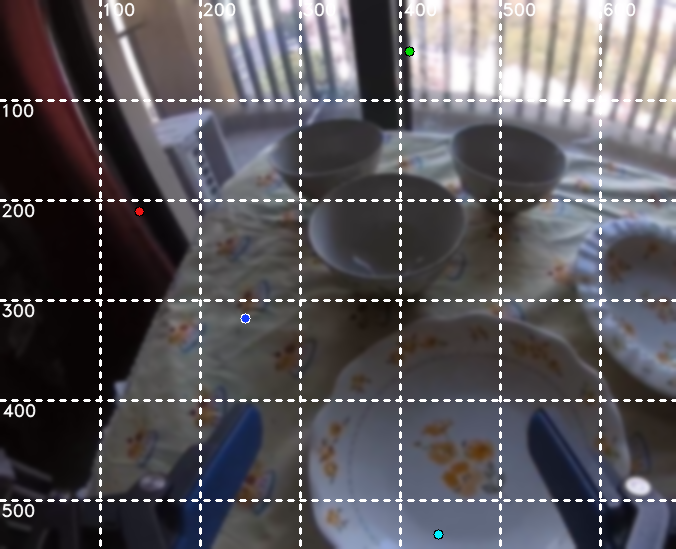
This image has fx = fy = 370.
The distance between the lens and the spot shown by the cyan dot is 19.2 cm.
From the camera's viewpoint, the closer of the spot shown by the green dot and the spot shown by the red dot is the spot shown by the green dot.
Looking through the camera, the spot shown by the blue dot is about 34.3 cm away.
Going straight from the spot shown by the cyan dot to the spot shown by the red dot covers 126.7 cm.
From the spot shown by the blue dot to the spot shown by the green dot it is 55.2 cm.
